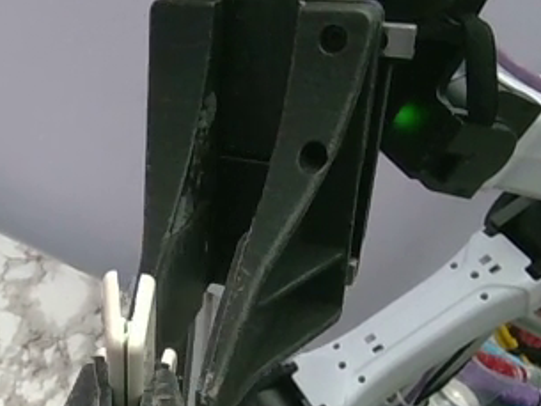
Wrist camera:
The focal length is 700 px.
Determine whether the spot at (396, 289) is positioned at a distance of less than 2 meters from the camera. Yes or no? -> Yes
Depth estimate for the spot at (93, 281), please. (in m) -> 0.770 meters
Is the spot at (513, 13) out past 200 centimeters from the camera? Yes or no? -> No
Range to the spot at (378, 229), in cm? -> 84.1 centimeters
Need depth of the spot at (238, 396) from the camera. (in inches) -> 7.5 inches
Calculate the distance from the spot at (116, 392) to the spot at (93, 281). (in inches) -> 26.5 inches
